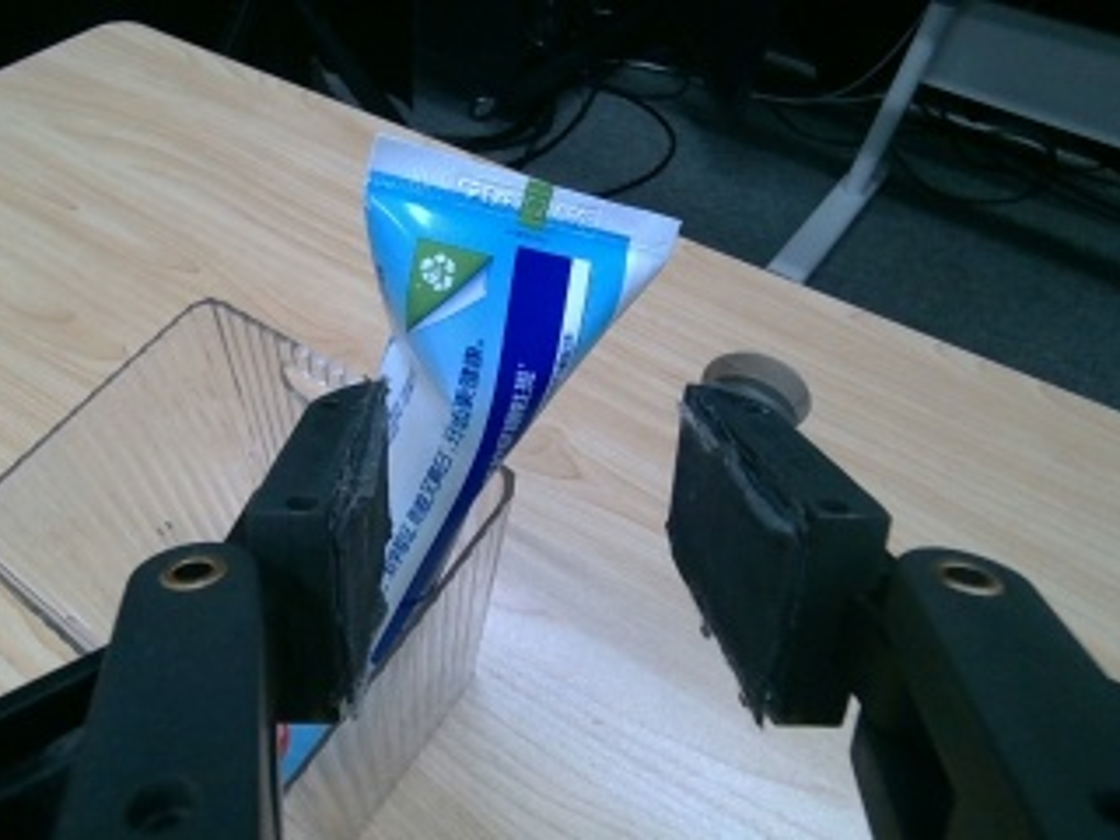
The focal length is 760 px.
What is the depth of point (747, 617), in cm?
8.2
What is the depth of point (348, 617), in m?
0.08
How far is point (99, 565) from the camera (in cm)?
22.5
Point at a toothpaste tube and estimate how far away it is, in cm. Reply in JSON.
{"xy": [516, 260], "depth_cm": 13.3}
